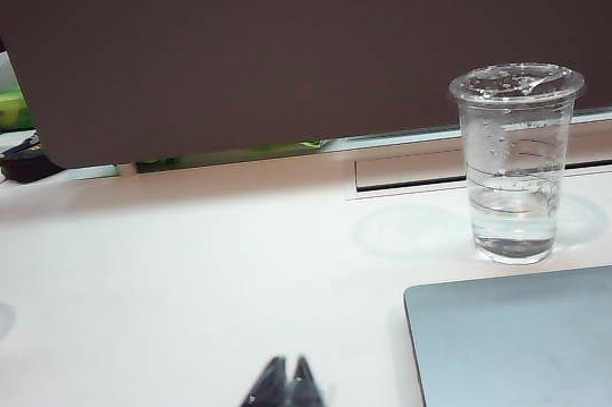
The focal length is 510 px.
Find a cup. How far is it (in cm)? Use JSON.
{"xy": [516, 107], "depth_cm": 35.6}
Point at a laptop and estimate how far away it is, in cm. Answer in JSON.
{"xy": [569, 356], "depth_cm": 29.7}
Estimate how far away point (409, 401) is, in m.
0.31
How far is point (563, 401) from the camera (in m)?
0.27
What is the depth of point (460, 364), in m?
0.30
